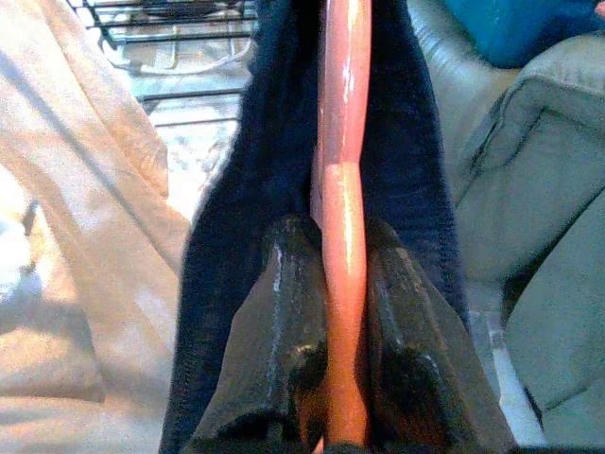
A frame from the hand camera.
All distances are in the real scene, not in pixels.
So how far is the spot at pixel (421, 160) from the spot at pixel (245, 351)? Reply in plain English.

roughly 8.3cm

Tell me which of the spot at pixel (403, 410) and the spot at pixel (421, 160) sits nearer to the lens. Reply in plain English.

The spot at pixel (403, 410) is nearer the lens.

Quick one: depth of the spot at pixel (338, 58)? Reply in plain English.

Depth: 7.3cm.

